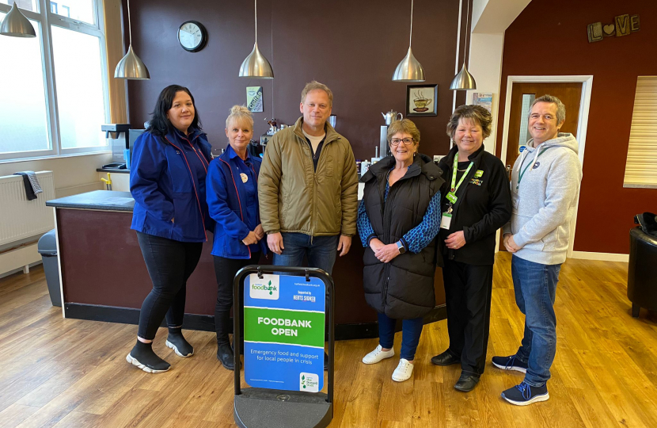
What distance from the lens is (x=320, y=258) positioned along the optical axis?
8.40 ft

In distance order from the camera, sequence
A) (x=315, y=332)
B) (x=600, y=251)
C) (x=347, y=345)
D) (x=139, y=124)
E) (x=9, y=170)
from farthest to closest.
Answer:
1. (x=139, y=124)
2. (x=600, y=251)
3. (x=9, y=170)
4. (x=347, y=345)
5. (x=315, y=332)

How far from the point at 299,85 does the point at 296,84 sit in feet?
0.16

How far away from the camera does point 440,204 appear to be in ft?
7.91

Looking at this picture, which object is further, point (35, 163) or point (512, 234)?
point (35, 163)

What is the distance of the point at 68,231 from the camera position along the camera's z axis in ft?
10.6

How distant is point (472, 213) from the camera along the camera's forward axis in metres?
2.38

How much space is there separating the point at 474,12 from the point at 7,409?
17.2 feet

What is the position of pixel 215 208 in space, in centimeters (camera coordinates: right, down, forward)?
(-62, -3, 246)

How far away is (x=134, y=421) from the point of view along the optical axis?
2.21 meters

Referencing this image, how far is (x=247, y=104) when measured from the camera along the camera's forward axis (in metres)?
6.09

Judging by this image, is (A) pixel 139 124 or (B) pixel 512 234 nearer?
(B) pixel 512 234

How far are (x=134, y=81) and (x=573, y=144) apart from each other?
5.86 meters

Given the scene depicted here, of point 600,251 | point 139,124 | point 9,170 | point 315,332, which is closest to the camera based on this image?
point 315,332

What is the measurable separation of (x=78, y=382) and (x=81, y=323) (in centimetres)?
86

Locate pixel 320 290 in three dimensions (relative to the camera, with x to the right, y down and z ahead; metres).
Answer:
(-0.03, 0.35, 2.08)

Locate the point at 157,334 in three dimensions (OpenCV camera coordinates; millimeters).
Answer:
(-1213, 849, 3182)

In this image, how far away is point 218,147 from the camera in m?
6.19

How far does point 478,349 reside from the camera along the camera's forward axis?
2531 millimetres

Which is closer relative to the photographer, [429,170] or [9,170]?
[429,170]

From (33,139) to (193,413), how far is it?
404cm

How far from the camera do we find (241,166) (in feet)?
8.36

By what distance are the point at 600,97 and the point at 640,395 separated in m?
3.59
